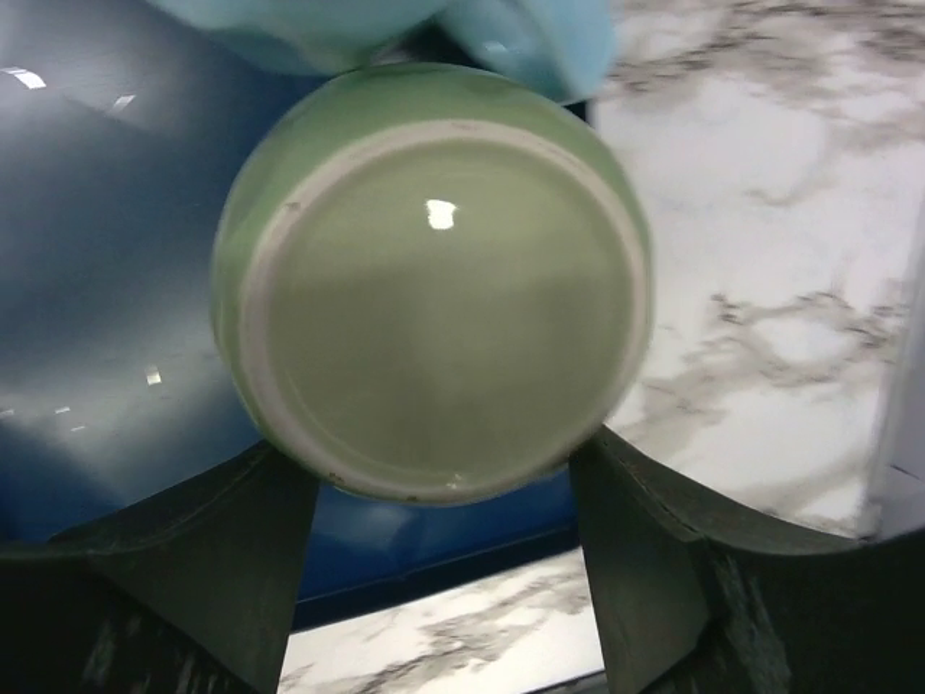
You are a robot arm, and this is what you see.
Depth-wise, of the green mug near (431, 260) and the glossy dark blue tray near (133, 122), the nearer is the green mug.
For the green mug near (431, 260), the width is 8.0 centimeters.
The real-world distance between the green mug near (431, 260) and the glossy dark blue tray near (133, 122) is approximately 10.6 centimeters.
